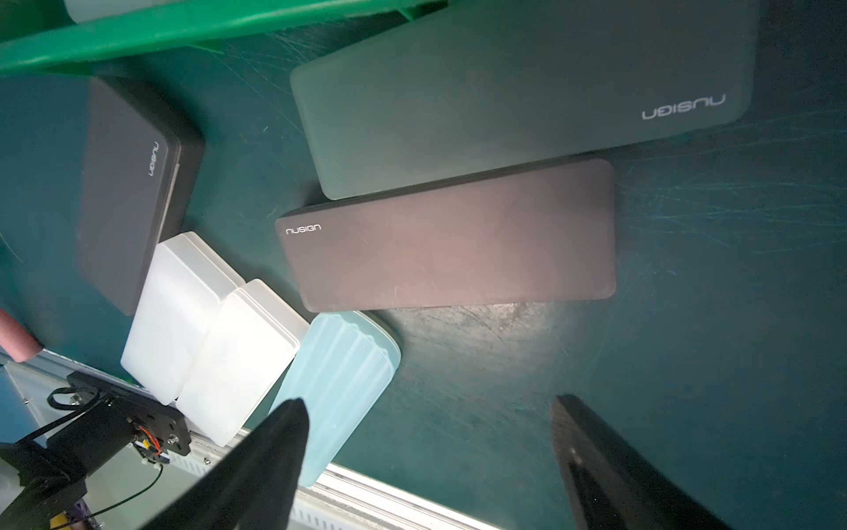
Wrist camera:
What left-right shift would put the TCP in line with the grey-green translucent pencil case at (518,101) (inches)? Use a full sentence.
The left-right offset of the grey-green translucent pencil case at (518,101) with respect to the end effector is 1.7 inches right.

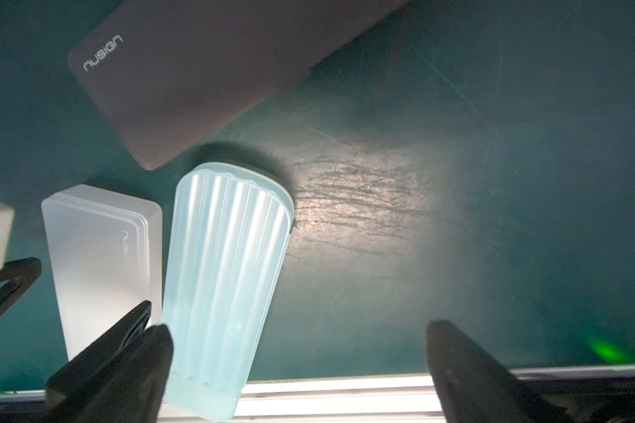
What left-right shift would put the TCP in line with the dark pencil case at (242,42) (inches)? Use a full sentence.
The left-right offset of the dark pencil case at (242,42) with respect to the end effector is 1.0 inches left.

